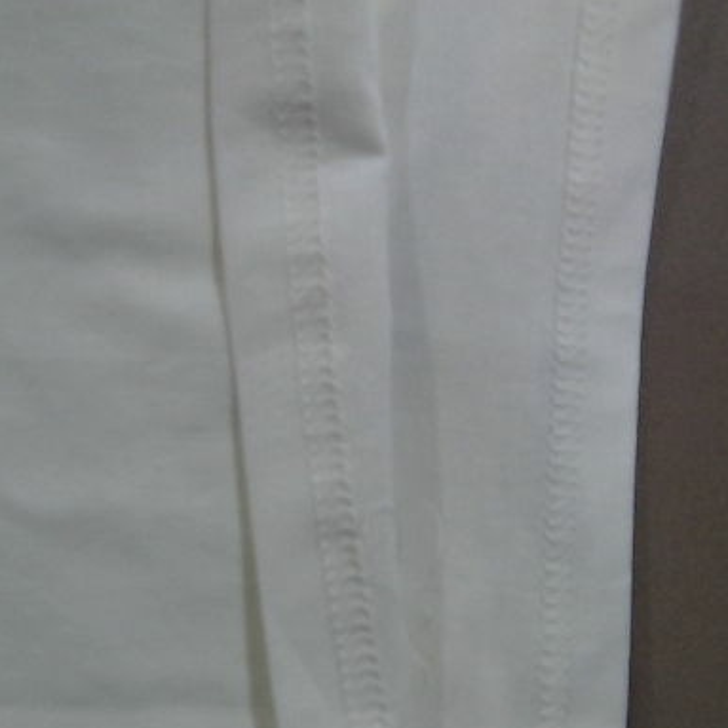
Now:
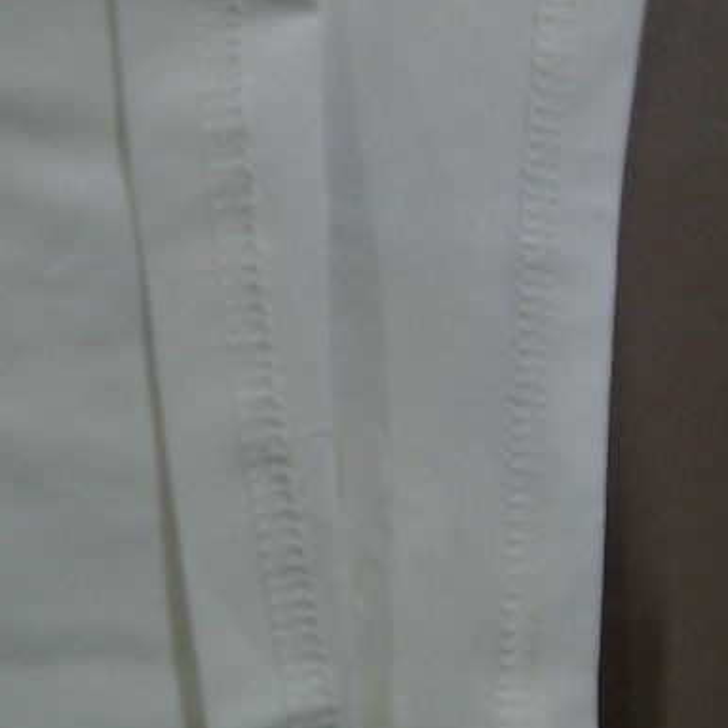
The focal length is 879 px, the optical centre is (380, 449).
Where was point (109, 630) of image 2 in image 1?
[198, 680]
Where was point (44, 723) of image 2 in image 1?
out of view
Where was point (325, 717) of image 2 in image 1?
out of view
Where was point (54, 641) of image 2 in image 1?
[151, 689]
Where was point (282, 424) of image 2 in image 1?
[349, 502]
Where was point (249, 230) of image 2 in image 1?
[324, 337]
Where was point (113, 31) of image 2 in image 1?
[212, 172]
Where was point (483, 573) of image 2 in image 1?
[524, 632]
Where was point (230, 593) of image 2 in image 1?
[303, 649]
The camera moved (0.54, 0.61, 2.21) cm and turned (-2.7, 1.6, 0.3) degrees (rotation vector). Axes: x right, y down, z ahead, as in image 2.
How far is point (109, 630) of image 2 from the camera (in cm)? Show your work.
Same point in image 1: (198, 680)
Lens distortion: small
With the camera's turn undone = (198, 680) rotated by (2.7, -1.6, -0.3) degrees = (176, 639)
Parallax in x = 176 - 109 = 67 px
Pixels from centre = 176 - 380 = -204 px
Depth = (focal length · move right - pixels from centre · move ahead) / parallax = (879 · 0.54 - (-204) · 2.21) / 67 = (474.66 - (-450.84)) / 67 = 925.5 / 67 = 13.8 cm
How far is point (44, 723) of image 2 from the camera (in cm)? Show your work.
Same point in image 1: out of view, so can't triangulate
Depth by eye ≈ 13.9 cm
